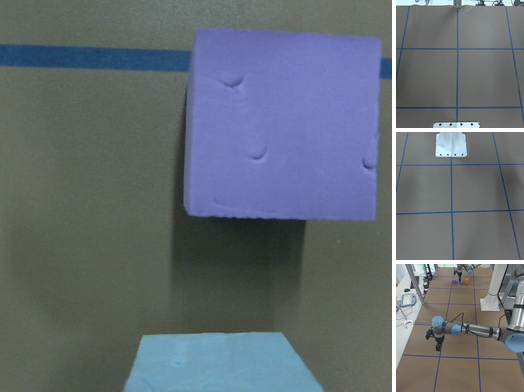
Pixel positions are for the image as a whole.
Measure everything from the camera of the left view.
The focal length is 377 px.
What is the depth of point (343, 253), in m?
0.184
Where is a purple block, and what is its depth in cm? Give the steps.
Pixel: (283, 122)
Edge pixels: (278, 218), (285, 32)
Size in the image = sqrt((285 - 278)^2 + (218 - 32)^2) = 186 px
Actual size: about 6.0 cm
Depth = focal length * actual size / size in the image = 377 * 6.0 / 186 = 12.2 cm
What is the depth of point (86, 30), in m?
0.176
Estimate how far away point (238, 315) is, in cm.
18.2
